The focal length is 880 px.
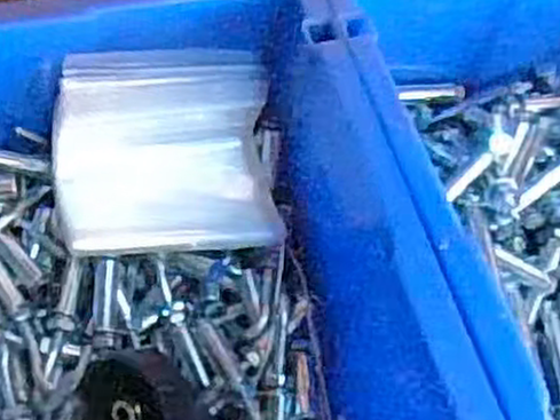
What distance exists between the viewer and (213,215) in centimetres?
46.9

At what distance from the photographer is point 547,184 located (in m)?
0.516

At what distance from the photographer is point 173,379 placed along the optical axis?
16.73 inches

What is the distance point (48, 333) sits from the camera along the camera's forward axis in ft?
1.383

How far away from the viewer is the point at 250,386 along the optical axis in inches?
16.73

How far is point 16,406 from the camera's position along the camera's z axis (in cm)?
39.6

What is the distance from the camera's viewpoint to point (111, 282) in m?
0.433

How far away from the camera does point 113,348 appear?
42.2 centimetres

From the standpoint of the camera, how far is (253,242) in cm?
45.8
